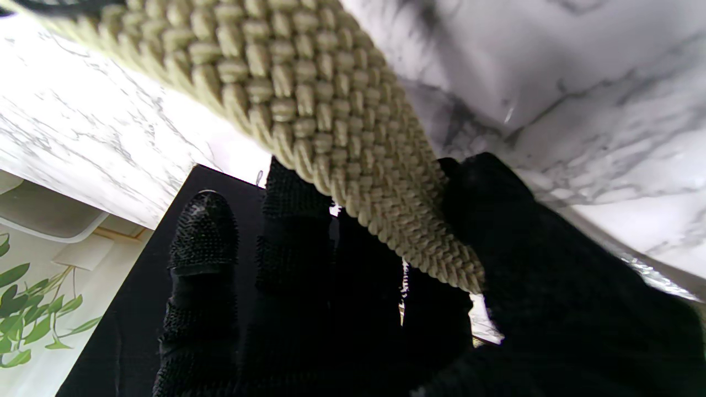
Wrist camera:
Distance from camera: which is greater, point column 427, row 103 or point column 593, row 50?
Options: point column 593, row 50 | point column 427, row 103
point column 427, row 103

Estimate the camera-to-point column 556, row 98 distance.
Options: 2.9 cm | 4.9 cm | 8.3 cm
8.3 cm

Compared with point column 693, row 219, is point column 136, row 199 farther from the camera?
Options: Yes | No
Yes

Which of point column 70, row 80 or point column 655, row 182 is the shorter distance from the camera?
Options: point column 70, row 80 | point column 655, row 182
point column 655, row 182

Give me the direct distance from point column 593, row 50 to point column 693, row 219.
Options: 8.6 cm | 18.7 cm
8.6 cm

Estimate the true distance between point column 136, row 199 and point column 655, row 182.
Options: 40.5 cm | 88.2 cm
40.5 cm

